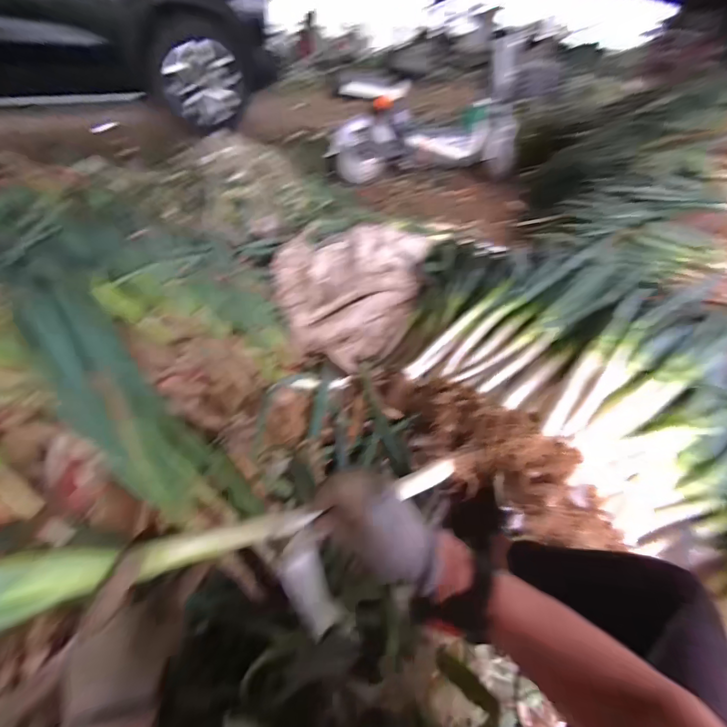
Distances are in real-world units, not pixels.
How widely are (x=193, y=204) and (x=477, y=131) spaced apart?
5.565 feet

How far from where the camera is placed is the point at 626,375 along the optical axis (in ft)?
2.741

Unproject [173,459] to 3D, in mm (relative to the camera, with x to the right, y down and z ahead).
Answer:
(-403, 205, 730)

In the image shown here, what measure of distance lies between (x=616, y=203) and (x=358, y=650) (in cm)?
194.5

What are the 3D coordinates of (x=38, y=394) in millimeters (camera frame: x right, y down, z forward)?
(-678, 64, 716)

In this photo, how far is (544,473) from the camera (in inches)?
29.07

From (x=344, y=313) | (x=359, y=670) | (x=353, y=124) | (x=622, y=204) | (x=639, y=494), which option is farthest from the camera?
(x=353, y=124)

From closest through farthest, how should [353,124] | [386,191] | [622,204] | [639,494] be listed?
[639,494]
[622,204]
[353,124]
[386,191]

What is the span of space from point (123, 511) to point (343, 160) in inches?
85.90

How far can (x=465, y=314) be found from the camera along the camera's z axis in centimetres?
114.9

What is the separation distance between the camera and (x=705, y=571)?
2.404 feet

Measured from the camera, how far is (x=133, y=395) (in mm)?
682

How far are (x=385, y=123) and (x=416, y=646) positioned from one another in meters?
2.322

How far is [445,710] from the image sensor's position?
535 mm

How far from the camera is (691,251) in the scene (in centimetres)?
144.5

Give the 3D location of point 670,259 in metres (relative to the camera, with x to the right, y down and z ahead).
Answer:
(1.357, -0.461, 1.520)

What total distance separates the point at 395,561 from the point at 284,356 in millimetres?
831

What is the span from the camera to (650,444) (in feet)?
2.620

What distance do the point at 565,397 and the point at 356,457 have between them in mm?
527

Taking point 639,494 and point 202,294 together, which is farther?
point 202,294

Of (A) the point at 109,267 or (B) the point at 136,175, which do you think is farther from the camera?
(B) the point at 136,175

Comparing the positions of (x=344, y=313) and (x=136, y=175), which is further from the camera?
(x=136, y=175)

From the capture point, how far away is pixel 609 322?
3.119ft
